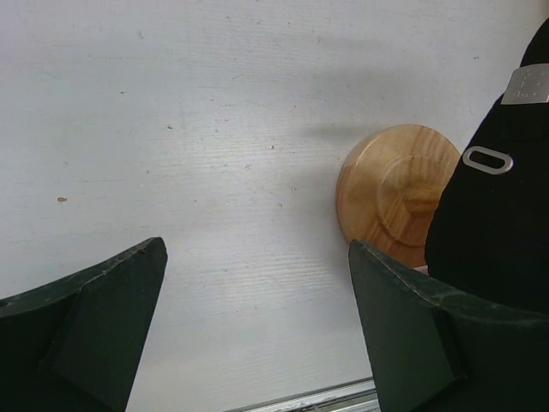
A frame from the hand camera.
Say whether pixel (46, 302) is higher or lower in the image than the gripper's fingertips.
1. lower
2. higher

1

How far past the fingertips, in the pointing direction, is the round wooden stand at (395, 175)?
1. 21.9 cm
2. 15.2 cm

2

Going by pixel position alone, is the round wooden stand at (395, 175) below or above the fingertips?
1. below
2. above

2

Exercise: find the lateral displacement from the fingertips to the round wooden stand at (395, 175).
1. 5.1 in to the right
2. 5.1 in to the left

1

